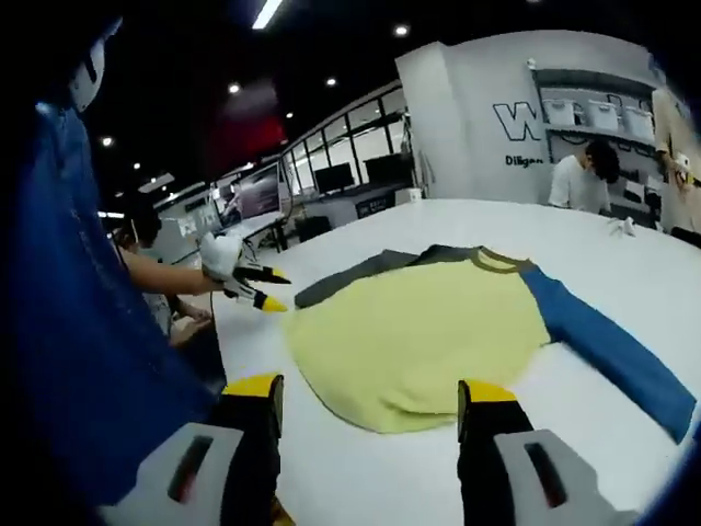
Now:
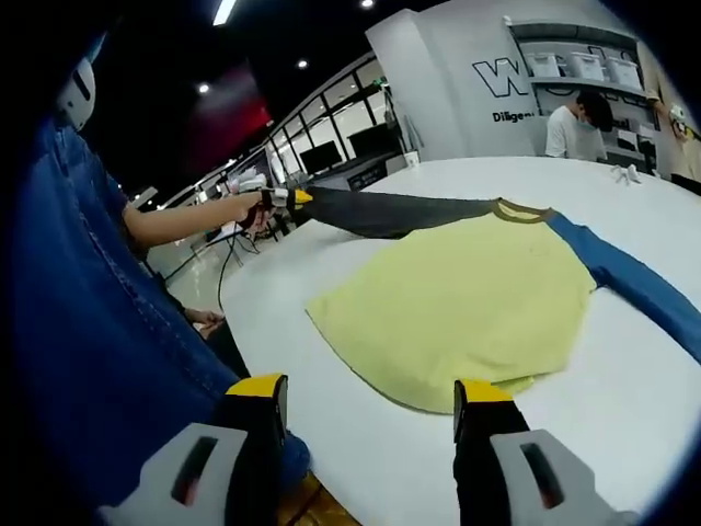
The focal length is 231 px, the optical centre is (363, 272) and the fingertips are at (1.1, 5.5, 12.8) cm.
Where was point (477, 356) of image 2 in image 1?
[404, 388]
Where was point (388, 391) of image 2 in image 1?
[331, 406]
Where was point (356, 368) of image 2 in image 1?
[309, 383]
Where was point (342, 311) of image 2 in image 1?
[309, 333]
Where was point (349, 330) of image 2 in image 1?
[311, 350]
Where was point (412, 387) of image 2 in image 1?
[350, 405]
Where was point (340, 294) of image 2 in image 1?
[313, 317]
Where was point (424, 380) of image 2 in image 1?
[361, 402]
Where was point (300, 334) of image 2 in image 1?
[271, 346]
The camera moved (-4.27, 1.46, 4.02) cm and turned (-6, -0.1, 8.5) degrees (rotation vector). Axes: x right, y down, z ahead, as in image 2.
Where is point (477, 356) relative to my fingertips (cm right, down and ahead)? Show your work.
Match in image 1: (404, 388)
Lens distortion: too large to triangulate
Estimated depth ≈ 19.7 cm
Right of the camera ≈ 11.2 cm
Down from the camera ≈ 8.3 cm
From the fingertips = (right, down, depth) − fingertips = (11.2, 8.3, 19.7) − (1.1, 5.5, 12.8) = (10.1, 2.8, 6.9) cm
Between the fingers? no
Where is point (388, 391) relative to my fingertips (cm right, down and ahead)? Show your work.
Match in image 1: (331, 406)
Lens distortion: too large to triangulate
Estimated depth ≈ 20.4 cm
Right of the camera ≈ 2.5 cm
Down from the camera ≈ 11.7 cm
From the fingertips = (right, down, depth) − fingertips = (2.5, 11.7, 20.4) − (1.1, 5.5, 12.8) = (1.4, 6.2, 7.6) cm
Between the fingers? no
